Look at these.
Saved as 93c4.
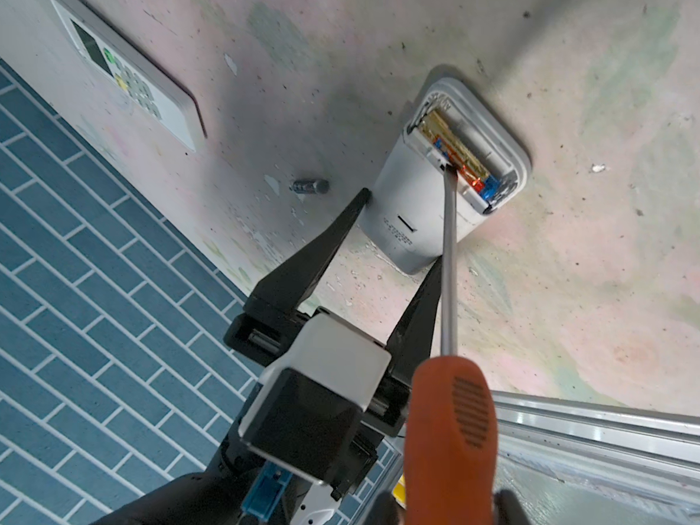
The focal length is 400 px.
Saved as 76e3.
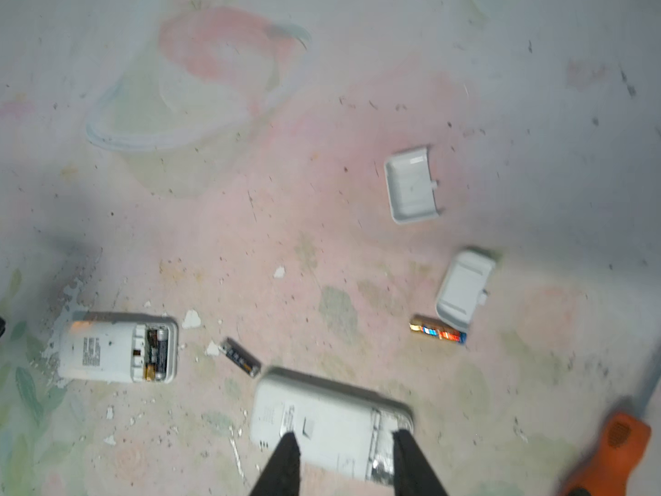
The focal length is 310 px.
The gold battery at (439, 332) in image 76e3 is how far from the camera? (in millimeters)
237 mm.
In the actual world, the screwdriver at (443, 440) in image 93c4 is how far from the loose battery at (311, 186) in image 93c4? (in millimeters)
244 mm.
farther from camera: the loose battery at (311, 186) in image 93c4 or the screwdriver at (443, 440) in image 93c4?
The loose battery.
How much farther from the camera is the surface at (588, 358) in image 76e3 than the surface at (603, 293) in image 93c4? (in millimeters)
43 mm.
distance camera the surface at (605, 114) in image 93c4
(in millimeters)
124 mm.
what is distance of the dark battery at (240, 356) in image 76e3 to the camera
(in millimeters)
279 mm.
